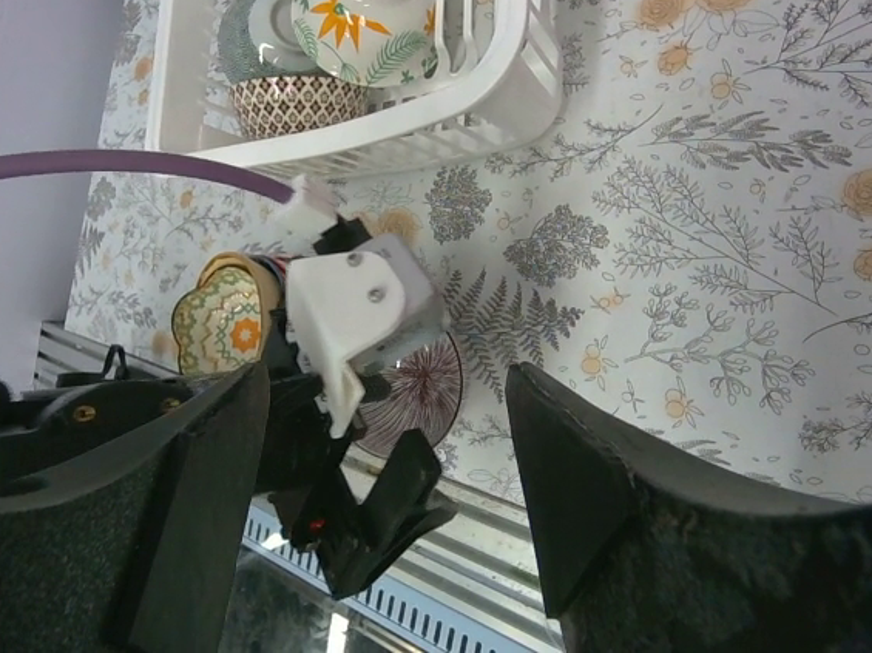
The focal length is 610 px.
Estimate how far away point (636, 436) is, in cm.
10.0
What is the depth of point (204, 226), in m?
0.655
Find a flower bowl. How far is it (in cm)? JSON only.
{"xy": [365, 3], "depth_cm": 41.7}
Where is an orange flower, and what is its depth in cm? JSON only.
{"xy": [334, 13], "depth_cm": 42.4}
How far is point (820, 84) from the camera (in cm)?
35.1
